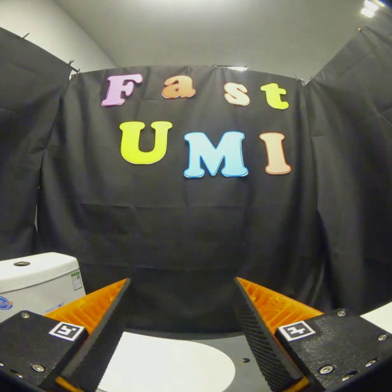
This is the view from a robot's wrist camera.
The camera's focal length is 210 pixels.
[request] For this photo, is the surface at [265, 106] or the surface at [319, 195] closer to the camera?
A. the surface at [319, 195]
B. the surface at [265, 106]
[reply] A.
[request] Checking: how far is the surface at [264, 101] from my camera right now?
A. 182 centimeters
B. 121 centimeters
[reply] B.
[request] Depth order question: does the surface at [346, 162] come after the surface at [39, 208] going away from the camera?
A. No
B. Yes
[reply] A.
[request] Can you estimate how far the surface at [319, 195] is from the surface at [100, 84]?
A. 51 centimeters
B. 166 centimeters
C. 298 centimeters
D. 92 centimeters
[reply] B.
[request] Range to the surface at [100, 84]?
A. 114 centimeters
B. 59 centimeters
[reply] A.
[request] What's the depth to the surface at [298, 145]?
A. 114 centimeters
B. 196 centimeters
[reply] A.
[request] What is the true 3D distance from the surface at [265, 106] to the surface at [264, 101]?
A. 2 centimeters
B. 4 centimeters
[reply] B.
